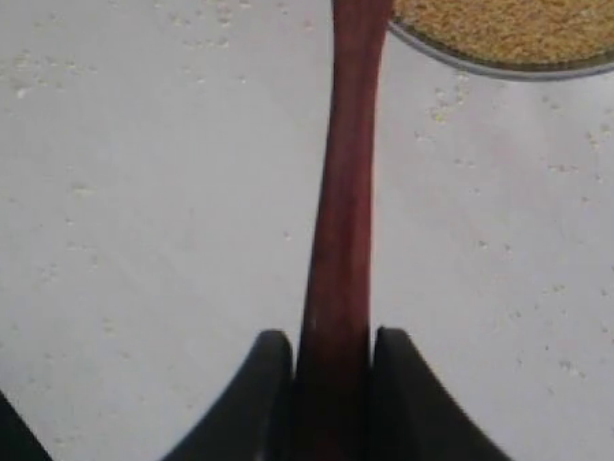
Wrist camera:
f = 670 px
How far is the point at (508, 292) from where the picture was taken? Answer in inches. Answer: 10.6
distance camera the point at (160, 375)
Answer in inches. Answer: 12.2
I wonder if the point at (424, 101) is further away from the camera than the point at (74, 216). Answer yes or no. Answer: No
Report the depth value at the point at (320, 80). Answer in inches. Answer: 10.3
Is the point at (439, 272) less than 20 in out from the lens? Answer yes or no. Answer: Yes
